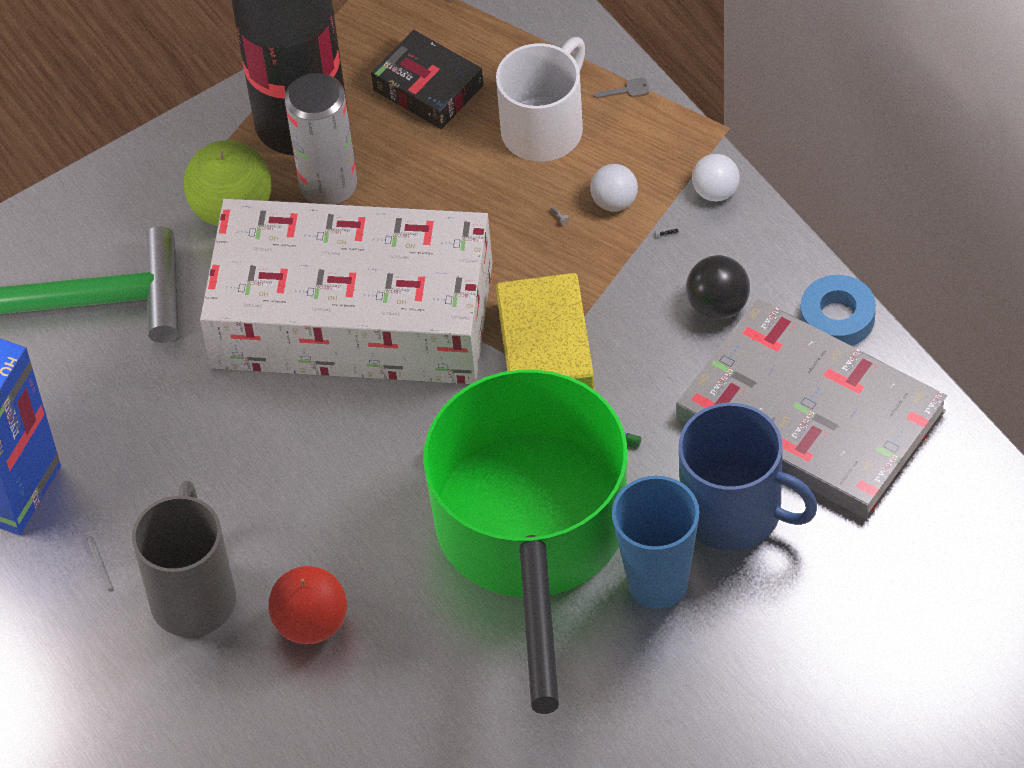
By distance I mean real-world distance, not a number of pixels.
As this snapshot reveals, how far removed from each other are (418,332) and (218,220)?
0.812 feet

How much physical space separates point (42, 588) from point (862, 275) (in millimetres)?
1143

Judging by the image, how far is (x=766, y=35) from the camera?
11.943 feet

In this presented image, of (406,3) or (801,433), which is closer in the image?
(801,433)

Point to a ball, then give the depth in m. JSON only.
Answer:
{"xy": [715, 177], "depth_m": 3.119}

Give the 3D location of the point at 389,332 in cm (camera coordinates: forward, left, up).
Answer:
(300.0, 10.5, 4.4)

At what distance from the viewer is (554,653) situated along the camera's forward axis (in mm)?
2774

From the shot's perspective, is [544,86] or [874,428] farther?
[544,86]

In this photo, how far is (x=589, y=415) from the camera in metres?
2.959

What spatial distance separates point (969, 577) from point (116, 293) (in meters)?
0.797

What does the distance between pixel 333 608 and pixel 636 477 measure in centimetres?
29.7

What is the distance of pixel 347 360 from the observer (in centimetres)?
304.3

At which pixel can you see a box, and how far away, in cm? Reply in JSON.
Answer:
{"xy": [427, 79], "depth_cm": 321.4}

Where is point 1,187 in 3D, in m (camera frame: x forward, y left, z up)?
(4.010, 0.587, 0.226)

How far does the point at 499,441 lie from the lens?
3.014 m

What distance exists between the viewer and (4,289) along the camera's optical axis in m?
3.107

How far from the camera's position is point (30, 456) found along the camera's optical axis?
295.7 centimetres

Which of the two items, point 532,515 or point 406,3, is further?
point 406,3

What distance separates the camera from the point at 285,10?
3.038 m
